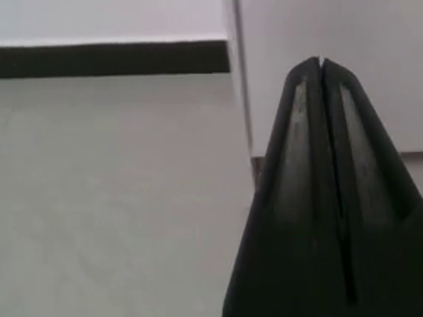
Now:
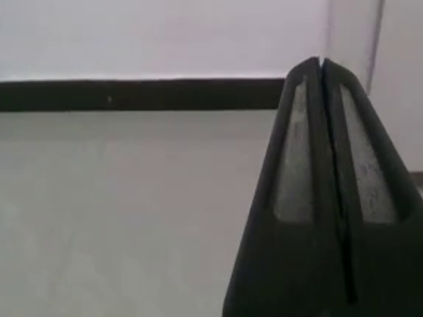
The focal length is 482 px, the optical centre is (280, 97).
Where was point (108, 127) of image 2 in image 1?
[10, 98]
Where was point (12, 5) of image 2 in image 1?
out of view
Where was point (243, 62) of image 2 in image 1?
[148, 26]
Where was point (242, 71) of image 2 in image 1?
[148, 36]
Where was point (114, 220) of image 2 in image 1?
[8, 202]
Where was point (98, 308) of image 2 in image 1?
out of view
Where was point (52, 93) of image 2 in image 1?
out of view
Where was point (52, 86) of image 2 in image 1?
out of view
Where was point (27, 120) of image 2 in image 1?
out of view
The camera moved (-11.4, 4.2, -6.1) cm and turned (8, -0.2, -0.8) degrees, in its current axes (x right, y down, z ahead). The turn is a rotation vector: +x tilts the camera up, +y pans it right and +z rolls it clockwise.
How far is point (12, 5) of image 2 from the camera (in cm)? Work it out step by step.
In image 1: out of view, so can't triangulate
Depth by eye ~ 61.2 cm
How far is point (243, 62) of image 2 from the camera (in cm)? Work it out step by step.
In image 1: (148, 26)
Lens distortion: small
With the camera's turn undone = (148, 26) rotated by (-8, 0.2, 0.8) degrees = (152, 92)
Shift in x = 152 - 243 = -91 px
Pixels from centre = 152 - 280 = -128 px
Depth = (focal length * move right - pixels from centre * move ahead) / shift = (482 * (-11.4) - (-128) * (-6.1)) / (-91) = (-5494.8 - 780.8) / (-91) = -6275.6 / (-91) = 69.0 cm
